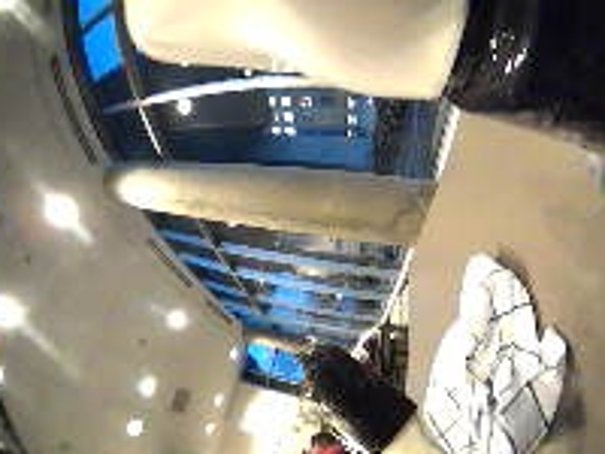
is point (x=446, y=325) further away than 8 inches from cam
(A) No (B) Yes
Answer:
(B)
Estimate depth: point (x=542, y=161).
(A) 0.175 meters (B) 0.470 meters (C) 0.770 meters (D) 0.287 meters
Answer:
(A)
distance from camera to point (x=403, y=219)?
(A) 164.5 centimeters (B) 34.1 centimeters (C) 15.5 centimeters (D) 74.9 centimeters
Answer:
(A)
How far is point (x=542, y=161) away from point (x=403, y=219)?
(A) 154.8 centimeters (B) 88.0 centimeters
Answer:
(A)
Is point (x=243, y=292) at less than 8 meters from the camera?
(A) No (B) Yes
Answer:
(B)
